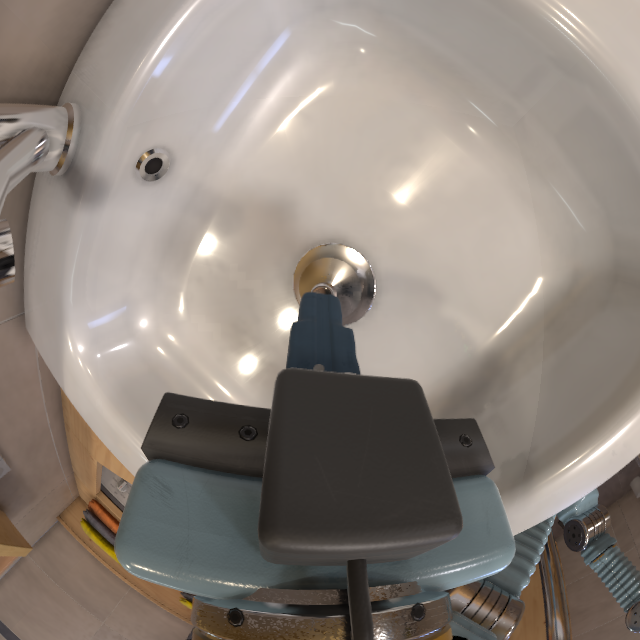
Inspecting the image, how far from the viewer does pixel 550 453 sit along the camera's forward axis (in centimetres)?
10.9

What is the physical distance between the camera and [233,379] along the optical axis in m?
0.254

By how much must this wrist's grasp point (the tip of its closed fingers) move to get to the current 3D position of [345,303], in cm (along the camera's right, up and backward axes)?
(1.9, 0.8, -3.3)

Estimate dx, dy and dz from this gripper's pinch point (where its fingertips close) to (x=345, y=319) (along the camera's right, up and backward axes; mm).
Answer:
(20, -3, -49)

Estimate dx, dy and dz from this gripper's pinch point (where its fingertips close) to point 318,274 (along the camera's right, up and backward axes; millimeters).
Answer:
(0, 28, -31)

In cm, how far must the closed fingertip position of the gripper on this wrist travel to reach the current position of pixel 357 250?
6.1

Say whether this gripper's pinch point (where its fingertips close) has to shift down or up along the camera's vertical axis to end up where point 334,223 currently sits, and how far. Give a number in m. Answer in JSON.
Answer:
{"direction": "up", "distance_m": 0.063}

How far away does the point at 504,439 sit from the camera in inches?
5.61

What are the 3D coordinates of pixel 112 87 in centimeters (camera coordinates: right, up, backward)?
(-11.9, 13.3, -9.2)

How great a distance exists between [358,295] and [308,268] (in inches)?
1.51

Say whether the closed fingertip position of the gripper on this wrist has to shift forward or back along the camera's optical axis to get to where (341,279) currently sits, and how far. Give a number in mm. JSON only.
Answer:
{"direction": "forward", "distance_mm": 28}

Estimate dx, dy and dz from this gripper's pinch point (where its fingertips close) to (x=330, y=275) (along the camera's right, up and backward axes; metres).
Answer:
(0.008, 0.026, -0.029)

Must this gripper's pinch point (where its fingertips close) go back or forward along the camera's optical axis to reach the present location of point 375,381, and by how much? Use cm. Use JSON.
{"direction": "back", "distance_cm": 10.2}

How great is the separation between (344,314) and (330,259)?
0.039 m

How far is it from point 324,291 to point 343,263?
2.5 cm

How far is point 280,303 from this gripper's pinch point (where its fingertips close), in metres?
0.069

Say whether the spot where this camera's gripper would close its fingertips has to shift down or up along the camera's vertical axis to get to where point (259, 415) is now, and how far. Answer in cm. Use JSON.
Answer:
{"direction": "down", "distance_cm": 2.8}

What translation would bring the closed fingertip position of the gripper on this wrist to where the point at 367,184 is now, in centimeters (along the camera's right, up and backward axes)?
(3.3, 8.6, -1.3)

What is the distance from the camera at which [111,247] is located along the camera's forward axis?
172 millimetres

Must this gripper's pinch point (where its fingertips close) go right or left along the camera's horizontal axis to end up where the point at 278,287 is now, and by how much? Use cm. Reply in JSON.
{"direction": "left", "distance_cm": 3.0}
